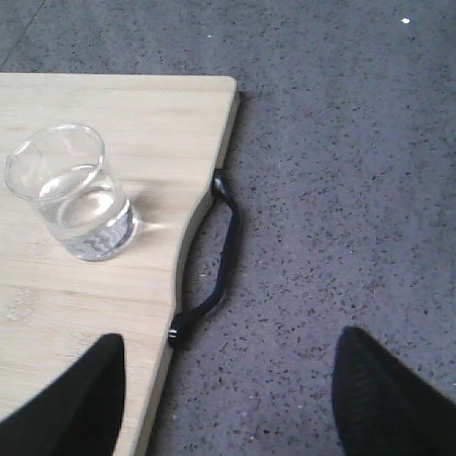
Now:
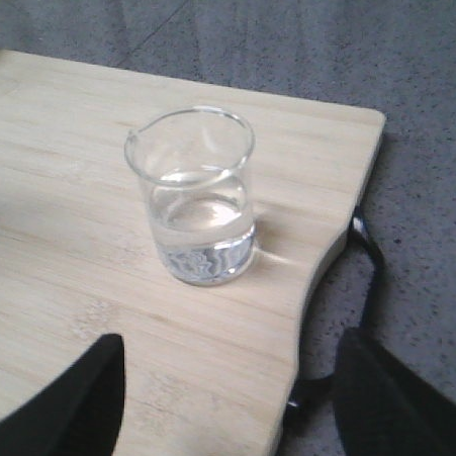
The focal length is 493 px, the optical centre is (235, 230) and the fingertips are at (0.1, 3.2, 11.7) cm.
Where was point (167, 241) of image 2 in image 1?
[64, 234]
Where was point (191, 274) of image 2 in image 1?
[90, 254]
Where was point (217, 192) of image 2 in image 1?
[94, 185]
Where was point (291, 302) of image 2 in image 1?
[168, 259]
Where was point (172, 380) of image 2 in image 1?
[85, 335]
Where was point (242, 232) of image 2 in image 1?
[119, 214]
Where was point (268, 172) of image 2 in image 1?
[142, 152]
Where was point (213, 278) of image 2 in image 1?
[107, 253]
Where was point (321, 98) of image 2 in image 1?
[187, 68]
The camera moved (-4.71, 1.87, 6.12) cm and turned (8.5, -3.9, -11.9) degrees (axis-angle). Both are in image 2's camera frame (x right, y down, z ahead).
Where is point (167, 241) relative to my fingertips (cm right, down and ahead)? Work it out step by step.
Same point in image 1: (64, 234)
Lens distortion: small
Corrected for the turn = (64, 234) rotated by (-8.5, 3.9, 11.9) degrees = (95, 275)
Disparity in x = 95 - 167 = -72 px
Pixels from centre = 95 - 235 = -140 px
Depth = (focal length * move right - pixels from centre * move ahead) / disparity = (493 * (-4.71) - (-140) * 6.12) / (-72) = (-2322.03 - (-856.8)) / (-72) = -1465.23 / (-72) = 20.4 cm
Right of the camera = (x - centre x) * depth / focal length = (167 - 235) * 20.4 / 493 = -2.8 cm
Down from the camera = (y - centre y) * depth / focal length = (241 - 230) * 20.4 / 493 = 0.5 cm
From the fingertips = (right, down, depth) - fingertips = (-2.8, 0.5, 20.4) - (0.1, 3.2, 11.7) = (-2.9, -2.7, 8.7) cm
Would the fingertips close on that exact spot? no
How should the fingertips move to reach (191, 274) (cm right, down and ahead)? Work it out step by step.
Same point in image 1: (90, 254)
Lens distortion: small
Corrected for the turn = (90, 254) rotated by (-8.5, 3.9, 11.9) degrees = (115, 300)
Disparity in x = 115 - 191 = -76 px
Pixels from centre = 115 - 235 = -120 px
Depth = (focal length * move right - pixels from centre * move ahead) / disparity = (493 * (-4.71) - (-120) * 6.12) / (-76) = (-2322.03 - (-734.4)) / (-76) = -1587.63 / (-76) = 20.9 cm
Right of the camera = (x - centre x) * depth / focal length = (191 - 235) * 20.9 / 493 = -1.9 cm
Down from the camera = (y - centre y) * depth / focal length = (274 - 230) * 20.9 / 493 = 1.9 cm
From the fingertips = (right, down, depth) - fingertips = (-1.9, 1.9, 20.9) - (0.1, 3.2, 11.7) = (-2.0, -1.3, 9.2) cm
Would the fingertips close on that exact spot? no
